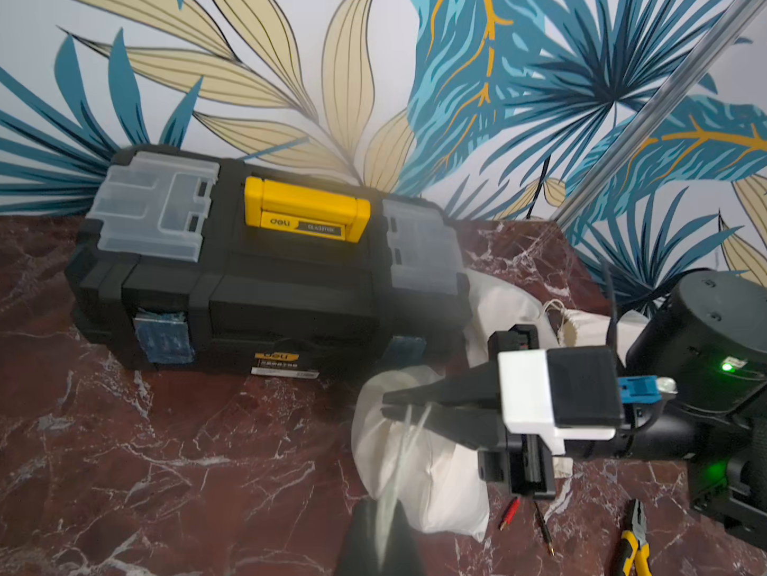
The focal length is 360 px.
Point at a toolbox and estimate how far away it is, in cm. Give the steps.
Position in the image: (237, 267)
Edges: (73, 254), (463, 274)
Span in the image = √((463 - 73)² + (274 - 254)²) = 391 px
Actual span ≈ 38.5 cm
Distance from the camera = focal length · actual span / span in the image = 360 · 38.5 / 391 = 35.4 cm
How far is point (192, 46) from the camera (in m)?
0.407
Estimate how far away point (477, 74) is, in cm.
55.4
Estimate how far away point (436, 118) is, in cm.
59.2
